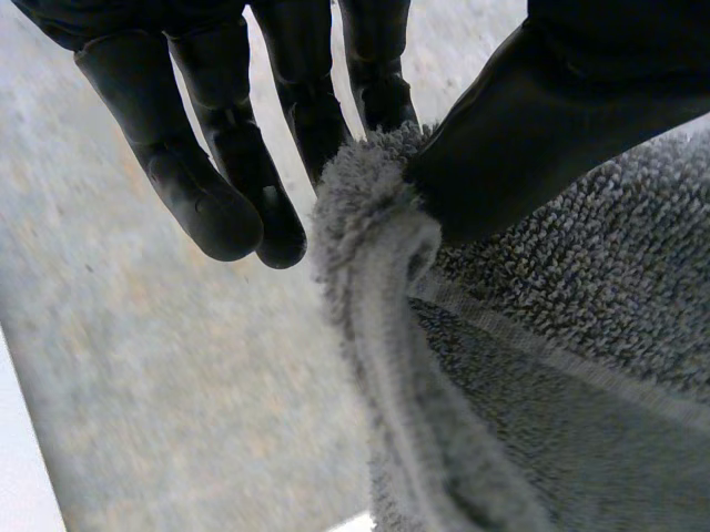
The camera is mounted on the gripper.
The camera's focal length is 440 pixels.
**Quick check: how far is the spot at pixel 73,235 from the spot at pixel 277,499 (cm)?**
47.1 centimeters

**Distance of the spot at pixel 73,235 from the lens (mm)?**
611 millimeters

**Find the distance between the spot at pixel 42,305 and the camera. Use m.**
0.593 meters

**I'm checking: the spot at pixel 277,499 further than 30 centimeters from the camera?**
Yes

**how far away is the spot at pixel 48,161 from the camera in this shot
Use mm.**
619 millimeters

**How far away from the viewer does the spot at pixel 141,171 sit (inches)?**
25.1 inches

